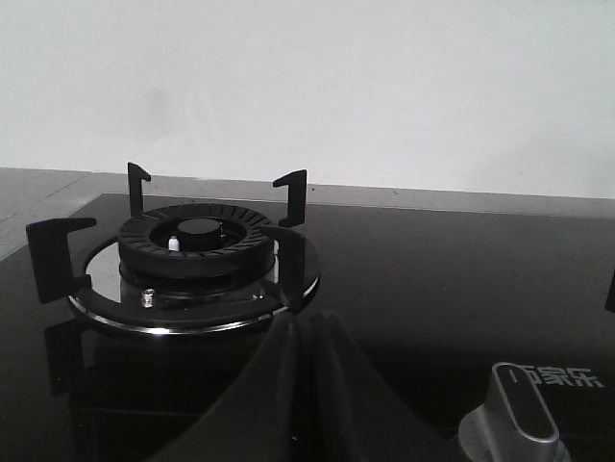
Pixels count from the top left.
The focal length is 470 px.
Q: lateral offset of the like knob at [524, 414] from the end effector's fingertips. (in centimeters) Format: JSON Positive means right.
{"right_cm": 7.9}
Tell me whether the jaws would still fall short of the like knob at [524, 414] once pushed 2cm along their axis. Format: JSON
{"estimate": true}
